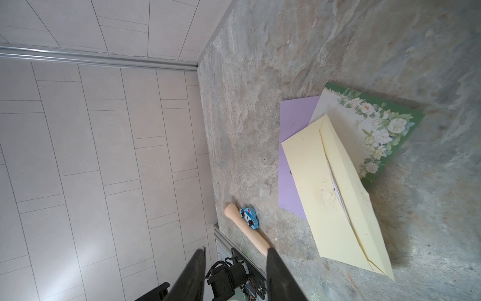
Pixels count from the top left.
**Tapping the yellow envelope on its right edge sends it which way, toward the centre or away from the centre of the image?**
toward the centre

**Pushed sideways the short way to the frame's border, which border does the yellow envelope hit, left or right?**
right

